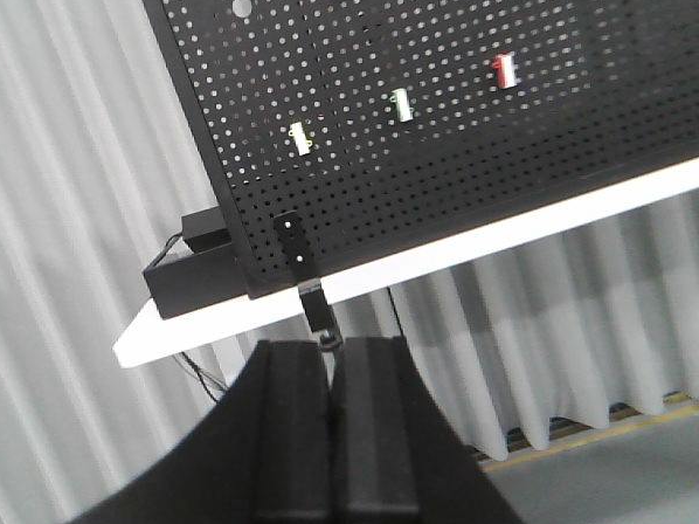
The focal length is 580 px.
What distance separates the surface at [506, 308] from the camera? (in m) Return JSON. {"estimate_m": 1.48}
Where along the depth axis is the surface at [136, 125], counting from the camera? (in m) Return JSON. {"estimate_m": 1.37}
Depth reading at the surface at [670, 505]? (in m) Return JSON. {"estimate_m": 1.32}
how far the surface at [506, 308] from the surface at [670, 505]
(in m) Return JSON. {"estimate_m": 0.54}
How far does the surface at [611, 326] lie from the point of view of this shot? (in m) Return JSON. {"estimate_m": 1.55}
